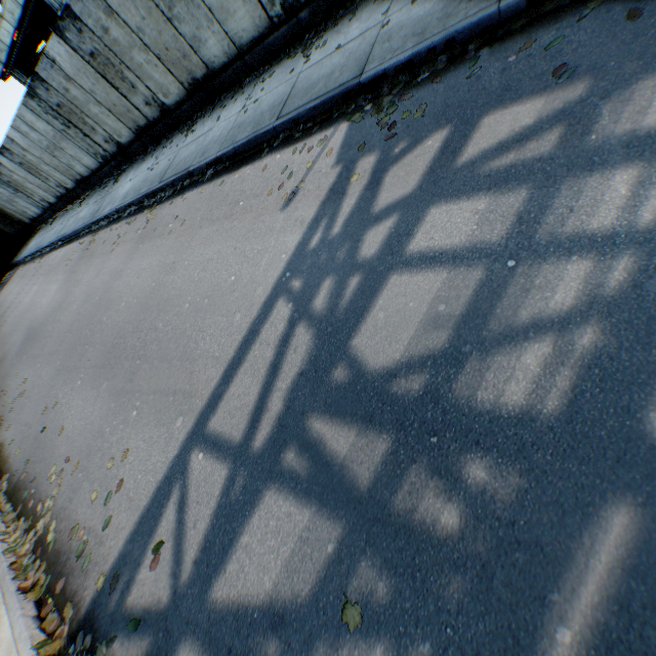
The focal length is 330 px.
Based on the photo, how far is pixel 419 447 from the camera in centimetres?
219

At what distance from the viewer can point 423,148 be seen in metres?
3.57

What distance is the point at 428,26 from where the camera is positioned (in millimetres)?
4320

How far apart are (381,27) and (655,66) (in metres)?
4.21

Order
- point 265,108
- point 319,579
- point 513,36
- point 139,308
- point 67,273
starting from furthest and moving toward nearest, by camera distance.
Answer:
point 67,273, point 265,108, point 139,308, point 513,36, point 319,579

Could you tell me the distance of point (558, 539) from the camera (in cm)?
162

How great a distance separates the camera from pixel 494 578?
1692 mm

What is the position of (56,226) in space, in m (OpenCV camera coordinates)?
(-15.33, -5.77, 18.55)

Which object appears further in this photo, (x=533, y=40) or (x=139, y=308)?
(x=139, y=308)

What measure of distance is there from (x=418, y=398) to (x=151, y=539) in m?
3.02

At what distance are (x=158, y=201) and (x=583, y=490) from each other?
10.4m

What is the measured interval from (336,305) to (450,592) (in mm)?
2283

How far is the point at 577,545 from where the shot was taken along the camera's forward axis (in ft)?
5.17

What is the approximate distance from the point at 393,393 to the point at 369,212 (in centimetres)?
209

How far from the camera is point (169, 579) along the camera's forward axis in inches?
114

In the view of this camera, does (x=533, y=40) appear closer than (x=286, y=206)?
Yes

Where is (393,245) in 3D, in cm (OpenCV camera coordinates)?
(63, -80, 318)

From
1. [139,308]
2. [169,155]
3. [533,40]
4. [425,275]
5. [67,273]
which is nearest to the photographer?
[425,275]

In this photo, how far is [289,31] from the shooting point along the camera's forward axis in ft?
23.5

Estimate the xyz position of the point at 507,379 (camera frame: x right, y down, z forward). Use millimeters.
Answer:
(1138, 327, 2074)

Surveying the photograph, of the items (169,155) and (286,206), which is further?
(169,155)

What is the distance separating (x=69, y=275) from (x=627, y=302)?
14.4m

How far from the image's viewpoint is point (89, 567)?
3.60 metres
